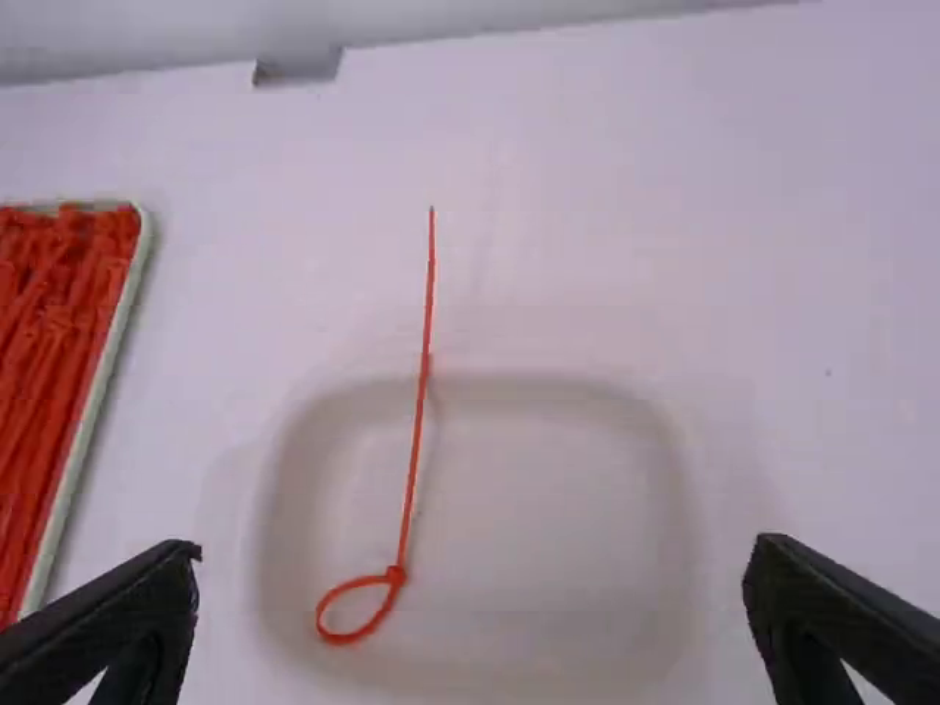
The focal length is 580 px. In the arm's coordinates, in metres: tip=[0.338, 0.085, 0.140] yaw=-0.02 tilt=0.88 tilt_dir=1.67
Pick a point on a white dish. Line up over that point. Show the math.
White dish: at (648, 441)
Going straight down, the gripper lands at: (534, 598)
Offset right in the image ≈ 0.055 m
Offset up in the image ≈ 0.066 m
Image right, in the arm's axes = (cos(yaw), sin(yaw)) = (cos(-0.02), sin(-0.02)) = (1.000, -0.020)
Image up, in the arm's axes = (-sin(yaw), cos(yaw)) = (0.020, 1.000)
Move = offset right × image right + offset up × image up = 0.055 × (1.000, -0.020) + 0.066 × (0.020, 1.000) = (0.056, 0.065) m
New position = tip + move = (0.338, 0.085) + (0.056, 0.065) = (0.394, 0.150) m
Distance to move = √(0.056² + 0.065²) = 0.086 m
Already lined up (within 0.02 m)? 0.086 ≥ 0.02, so no
